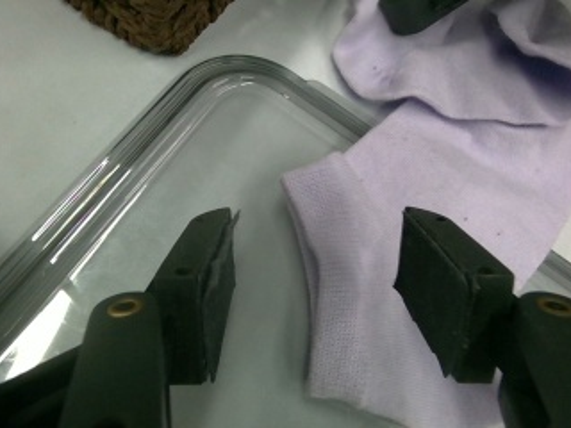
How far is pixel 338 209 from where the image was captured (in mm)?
118

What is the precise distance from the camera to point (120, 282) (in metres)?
0.111

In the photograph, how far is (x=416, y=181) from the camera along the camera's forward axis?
141 millimetres

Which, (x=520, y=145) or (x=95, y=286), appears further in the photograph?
(x=520, y=145)

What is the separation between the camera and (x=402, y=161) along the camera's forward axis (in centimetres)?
14.3

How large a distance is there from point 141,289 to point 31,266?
30 mm

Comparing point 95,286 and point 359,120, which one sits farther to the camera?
point 359,120

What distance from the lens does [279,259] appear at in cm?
12.7

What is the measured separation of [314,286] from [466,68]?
0.120 meters

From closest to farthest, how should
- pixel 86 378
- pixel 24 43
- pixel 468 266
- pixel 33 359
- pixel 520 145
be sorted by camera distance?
pixel 86 378 → pixel 468 266 → pixel 33 359 → pixel 24 43 → pixel 520 145

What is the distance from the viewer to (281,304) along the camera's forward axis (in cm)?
12.3

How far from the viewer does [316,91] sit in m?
0.152

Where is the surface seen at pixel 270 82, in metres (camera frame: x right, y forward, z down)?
(-0.006, 0.147, -0.050)

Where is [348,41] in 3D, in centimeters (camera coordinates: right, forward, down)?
(2.7, 16.8, -7.5)

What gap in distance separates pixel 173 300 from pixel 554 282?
6.17 inches

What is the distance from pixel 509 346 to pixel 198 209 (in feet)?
0.302

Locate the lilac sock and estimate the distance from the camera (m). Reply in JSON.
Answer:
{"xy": [455, 168], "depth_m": 0.149}

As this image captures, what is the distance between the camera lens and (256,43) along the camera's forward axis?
0.154 m
